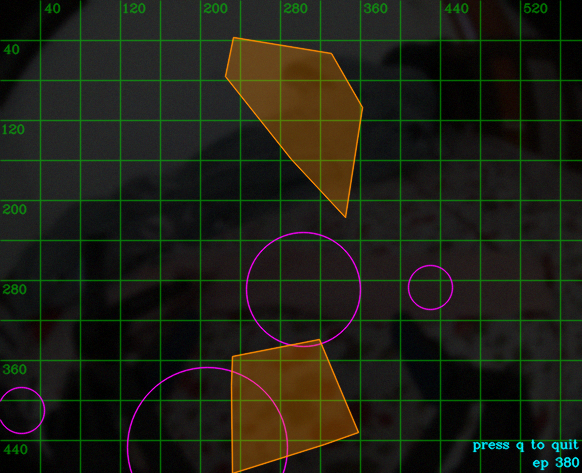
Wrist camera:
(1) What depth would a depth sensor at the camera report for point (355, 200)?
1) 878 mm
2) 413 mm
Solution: 2
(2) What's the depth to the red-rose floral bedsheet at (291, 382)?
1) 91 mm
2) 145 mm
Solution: 2
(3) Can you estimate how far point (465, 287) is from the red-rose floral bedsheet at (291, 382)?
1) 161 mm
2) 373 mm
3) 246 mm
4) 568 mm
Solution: 1
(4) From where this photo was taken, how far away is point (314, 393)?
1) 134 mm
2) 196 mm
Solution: 1
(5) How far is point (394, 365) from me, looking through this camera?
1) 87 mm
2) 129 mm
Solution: 2
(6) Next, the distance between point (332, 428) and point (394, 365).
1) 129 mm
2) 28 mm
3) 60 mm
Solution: 3
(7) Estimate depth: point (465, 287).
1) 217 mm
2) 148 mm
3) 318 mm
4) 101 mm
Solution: 2
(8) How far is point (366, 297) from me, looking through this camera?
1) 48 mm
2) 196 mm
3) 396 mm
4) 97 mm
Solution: 2
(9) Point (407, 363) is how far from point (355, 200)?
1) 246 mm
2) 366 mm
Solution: 2
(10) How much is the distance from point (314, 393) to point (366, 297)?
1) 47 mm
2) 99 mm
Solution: 2
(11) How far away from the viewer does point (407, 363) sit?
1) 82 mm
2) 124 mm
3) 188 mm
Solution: 1
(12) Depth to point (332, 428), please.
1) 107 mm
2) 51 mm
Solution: 1
